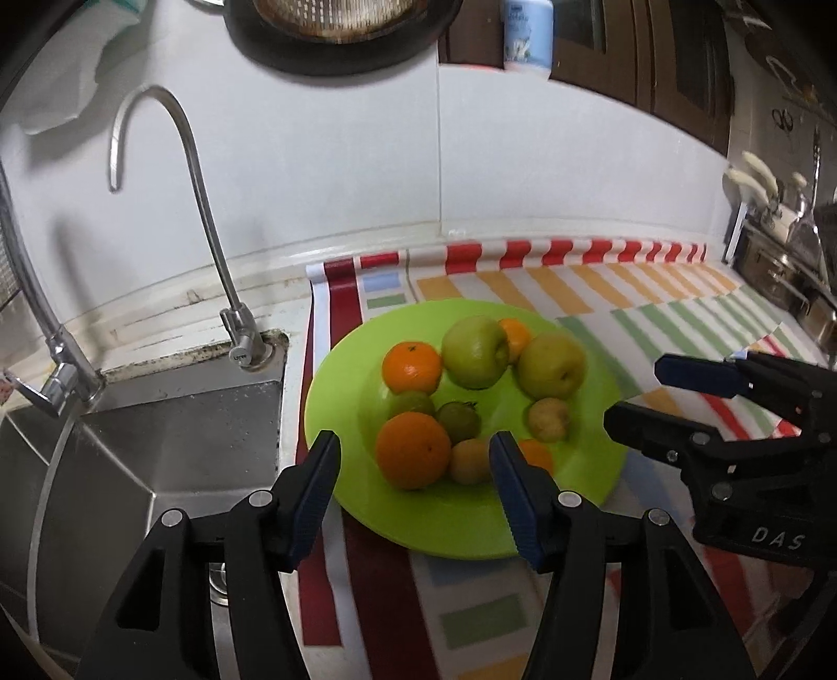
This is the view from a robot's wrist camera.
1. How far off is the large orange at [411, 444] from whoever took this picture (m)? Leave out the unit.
0.154
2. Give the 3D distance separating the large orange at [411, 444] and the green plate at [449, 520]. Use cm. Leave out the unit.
4.5
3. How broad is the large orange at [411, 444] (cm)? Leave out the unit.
3.9
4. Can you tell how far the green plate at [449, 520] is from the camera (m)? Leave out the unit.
0.149
